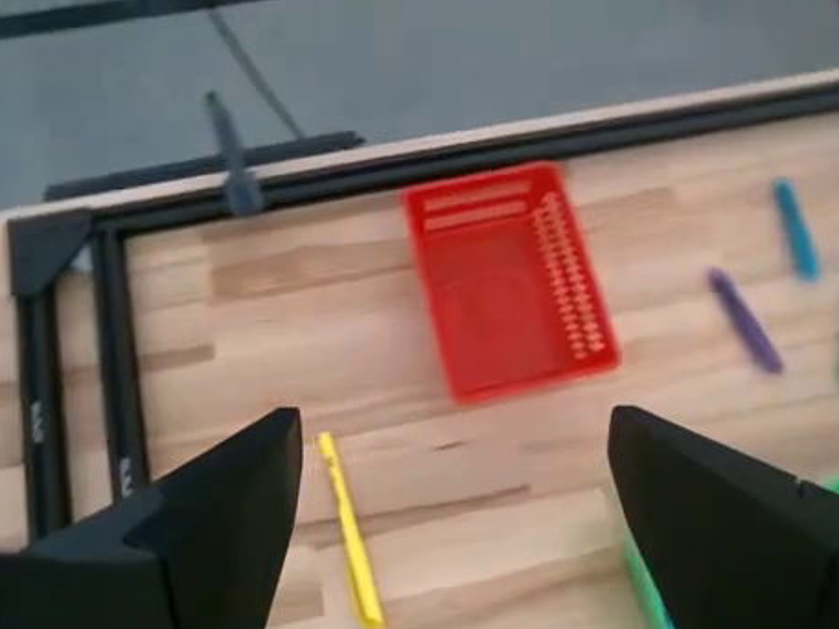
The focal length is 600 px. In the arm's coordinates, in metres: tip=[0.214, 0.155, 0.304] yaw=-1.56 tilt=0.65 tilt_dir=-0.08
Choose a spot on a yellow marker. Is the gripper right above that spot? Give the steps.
Yellow marker: pixel (352, 552)
Spot straight below the gripper: (392, 498)
Error right in the image ~ -0.027 m
Error up in the image ~ -0.036 m
Image right, in the arm's axes = (cos(yaw), sin(yaw)) = (cos(-1.56), sin(-1.56)) = (0.011, -1.000)
Image up, in the arm's axes = (-sin(yaw), cos(yaw)) = (1.000, 0.011)
Move = error right * image right + error up * image up = -0.027 * (0.011, -1.000) + (-0.036) * (1.000, 0.011) = (-0.036, 0.027) m
New position = tip + move = (0.214, 0.155) + (-0.036, 0.027) = (0.178, 0.182) m
Length of the move = sqrt((-0.036)**2 + 0.027**2) = 0.045 m
Lined up (within 0.02 m)? 0.045 >= 0.02, so no
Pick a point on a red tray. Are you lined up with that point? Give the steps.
Red tray: pixel (512, 280)
Spot straight below the gripper: (392, 498)
Error right in the image ~ 0.089 m
Error up in the image ~ 0.162 m
Image right, in the arm's axes = (cos(yaw), sin(yaw)) = (cos(-1.56), sin(-1.56)) = (0.011, -1.000)
Image up, in the arm's axes = (-sin(yaw), cos(yaw)) = (1.000, 0.011)
Move = error right * image right + error up * image up = 0.089 * (0.011, -1.000) + 0.162 * (1.000, 0.011) = (0.163, -0.087) m
New position = tip + move = (0.214, 0.155) + (0.163, -0.087) = (0.377, 0.068) m
Length of the move = sqrt(0.163**2 + (-0.087)**2) = 0.185 m
Lined up (within 0.02 m)? 0.185 >= 0.02, so no
